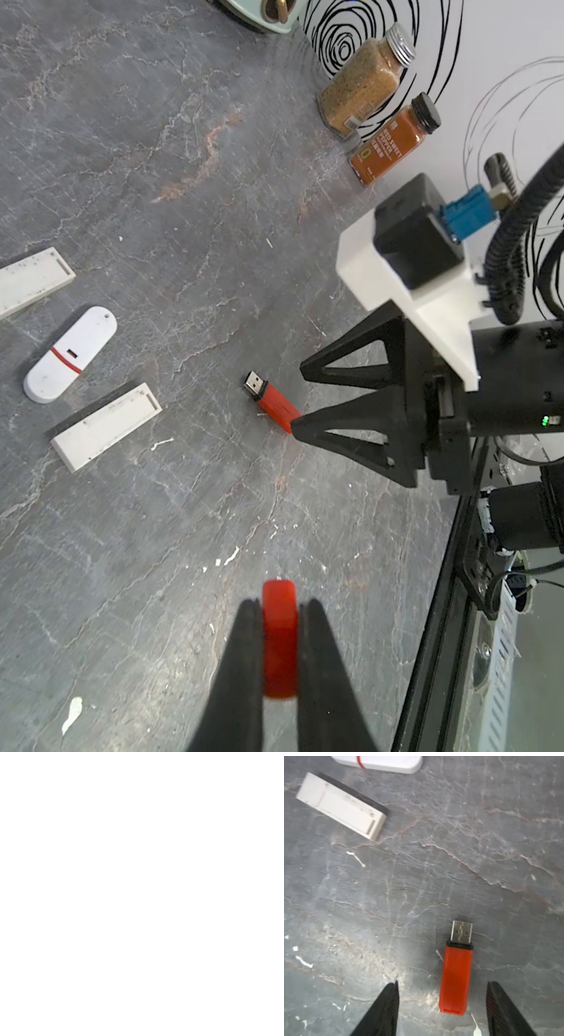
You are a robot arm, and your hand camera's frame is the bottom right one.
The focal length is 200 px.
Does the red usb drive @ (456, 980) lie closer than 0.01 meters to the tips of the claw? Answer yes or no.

no

